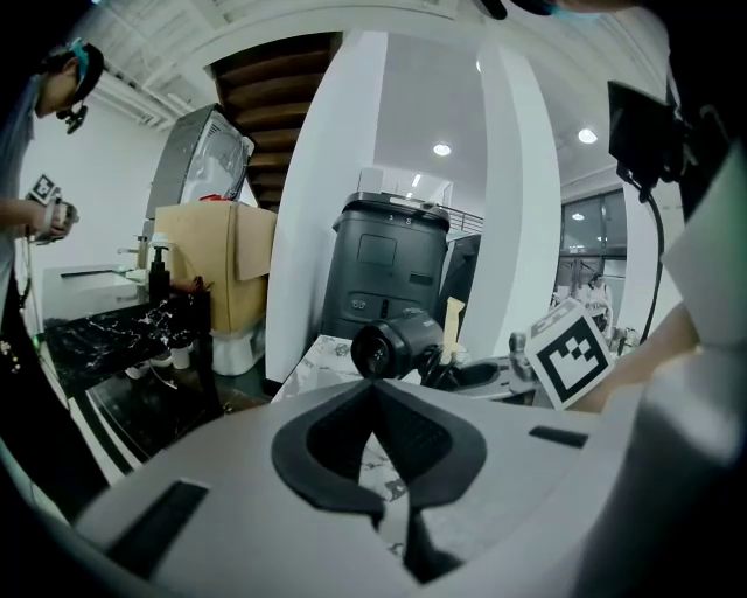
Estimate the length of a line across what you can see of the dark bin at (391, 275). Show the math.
Real size ≈ 52.1 cm
Opposite edges: (332, 260), (442, 275)
Size in pixels = √((442 - 332)² + (275 - 260)²) = 111 px
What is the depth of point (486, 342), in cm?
53.2
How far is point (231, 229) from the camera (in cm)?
46.3
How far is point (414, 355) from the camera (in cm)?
17.8
